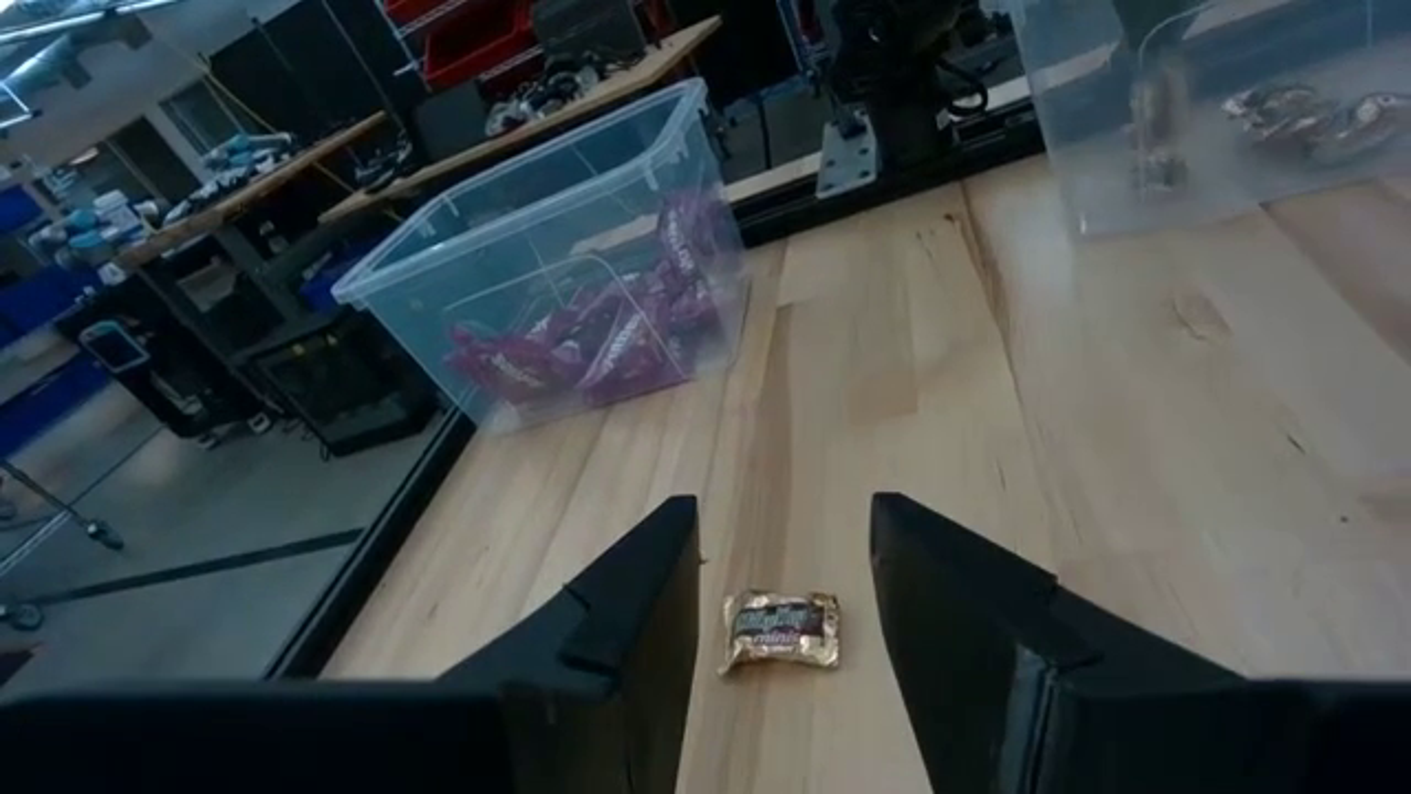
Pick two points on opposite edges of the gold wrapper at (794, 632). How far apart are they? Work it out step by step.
Physical size ≈ 4.3 cm
Opposite edges: (728, 632), (836, 632)
Size in pixels = 836 − 728 = 108 px
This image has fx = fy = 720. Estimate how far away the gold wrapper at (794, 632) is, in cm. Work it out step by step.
Depth = focal length × physical size / size in pixels = 720 × 4.3 / 108 = 28.7 cm
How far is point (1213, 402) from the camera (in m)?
0.287
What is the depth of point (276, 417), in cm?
348.9
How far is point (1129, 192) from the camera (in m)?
0.387
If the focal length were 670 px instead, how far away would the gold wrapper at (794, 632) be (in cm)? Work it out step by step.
Depth = focal length × physical size / size in pixels = 670 × 4.3 / 108 = 26.7 cm
